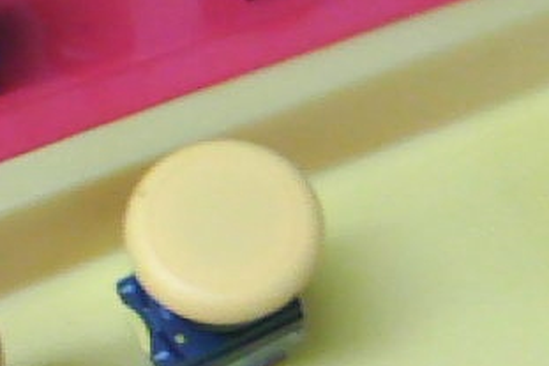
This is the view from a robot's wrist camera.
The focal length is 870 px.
[INFO] required jaw opening for the yellow cap at (223, 225): 37mm.
